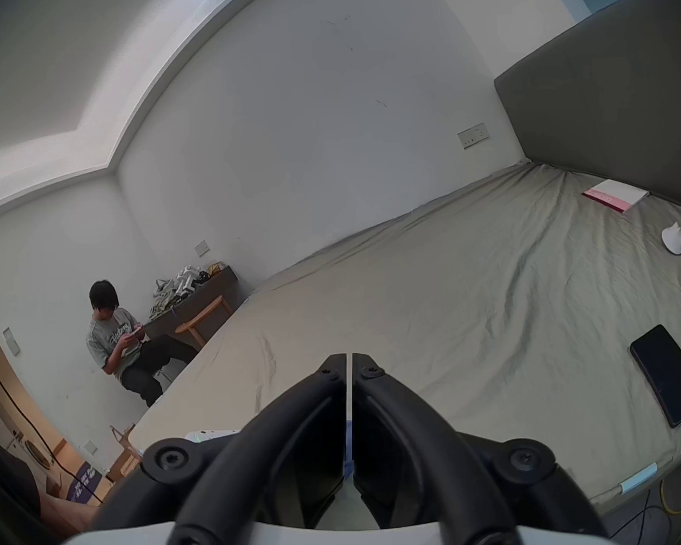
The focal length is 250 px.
**Question:** How far away from the viewer does the spot at pixel x=515, y=71 sit?
**Answer:** 0.67 metres.

**Question:** Give an estimate of the distance between the spot at pixel x=270, y=184 and the spot at pixel x=296, y=237.
**Answer:** 0.41 metres.

**Question:** From where this photo was taken, how far away is the spot at pixel x=310, y=294?
**Answer:** 1.13 metres.

**Question:** Estimate the true distance between the spot at pixel x=310, y=294 and the spot at pixel x=515, y=71.
**Answer:** 1.38 metres.

**Question:** i need the depth for the spot at pixel x=296, y=237
**Answer:** 1.72 metres.

